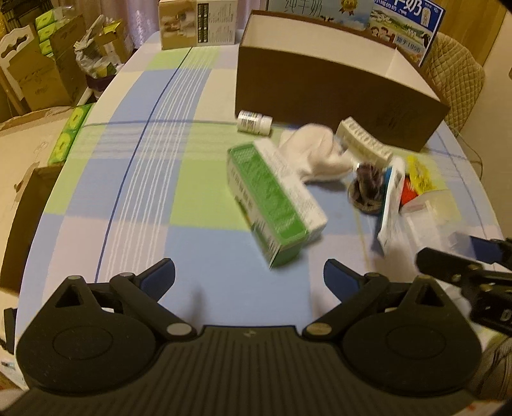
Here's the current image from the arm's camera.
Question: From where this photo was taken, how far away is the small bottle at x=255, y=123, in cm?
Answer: Close to 31.9 centimetres.

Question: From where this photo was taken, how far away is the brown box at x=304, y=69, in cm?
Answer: Close to 26.4 centimetres.

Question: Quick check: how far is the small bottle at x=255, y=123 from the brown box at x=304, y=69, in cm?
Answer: My estimate is 10.2 centimetres.

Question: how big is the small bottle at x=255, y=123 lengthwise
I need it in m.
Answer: Looks like 0.047 metres.

